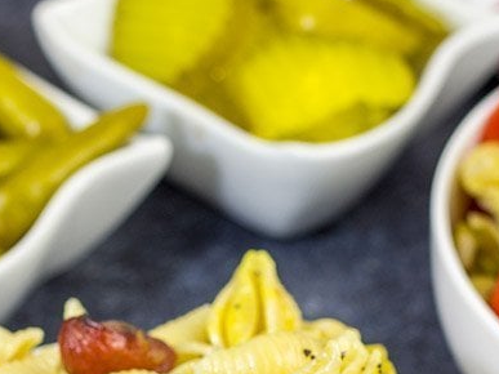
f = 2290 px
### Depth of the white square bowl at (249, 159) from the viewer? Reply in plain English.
57.3 cm.

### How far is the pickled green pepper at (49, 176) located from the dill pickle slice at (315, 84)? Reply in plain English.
Roughly 7.3 cm in a straight line.

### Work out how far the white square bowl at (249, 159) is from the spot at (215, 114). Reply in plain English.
Close to 2.3 cm.

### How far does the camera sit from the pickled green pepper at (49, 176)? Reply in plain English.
It's 56.0 cm away.

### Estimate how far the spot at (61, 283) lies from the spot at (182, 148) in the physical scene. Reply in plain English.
Estimated: 4.7 cm.

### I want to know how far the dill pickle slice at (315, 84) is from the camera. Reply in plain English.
The camera is 57.8 cm from the dill pickle slice at (315, 84).

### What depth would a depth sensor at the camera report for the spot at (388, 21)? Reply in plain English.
It's roughly 60.7 cm from the lens.

